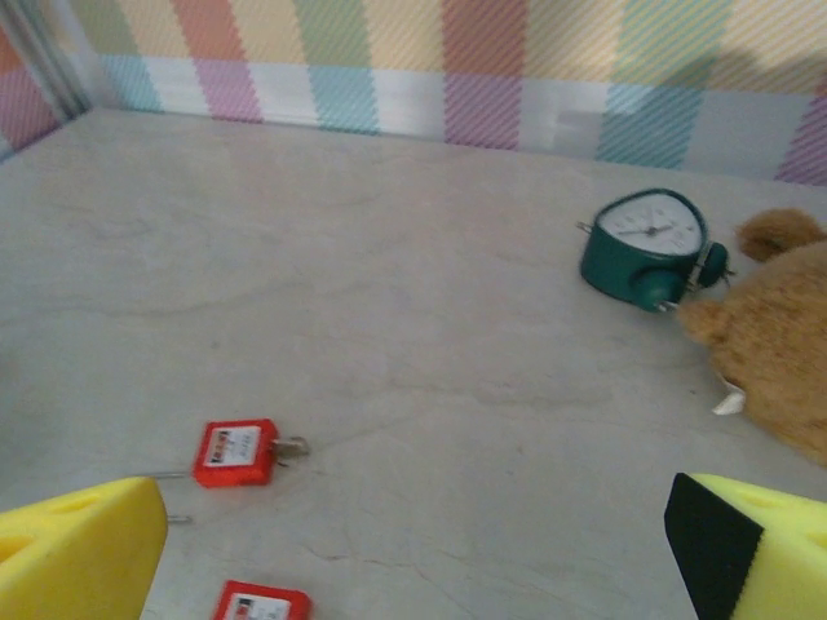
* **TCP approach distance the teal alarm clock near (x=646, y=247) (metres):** 0.286
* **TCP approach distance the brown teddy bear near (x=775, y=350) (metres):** 0.171
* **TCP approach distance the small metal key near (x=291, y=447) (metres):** 0.194
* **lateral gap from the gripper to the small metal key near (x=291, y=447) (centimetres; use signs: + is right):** -8.0
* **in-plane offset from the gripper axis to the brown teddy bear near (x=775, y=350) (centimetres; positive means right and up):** [20.0, -6.9]
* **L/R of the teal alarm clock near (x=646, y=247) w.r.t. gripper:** right
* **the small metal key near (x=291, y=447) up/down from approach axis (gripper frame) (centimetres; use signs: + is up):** -15.7
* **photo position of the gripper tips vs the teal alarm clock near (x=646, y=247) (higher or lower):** lower
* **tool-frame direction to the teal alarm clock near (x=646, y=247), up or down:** down
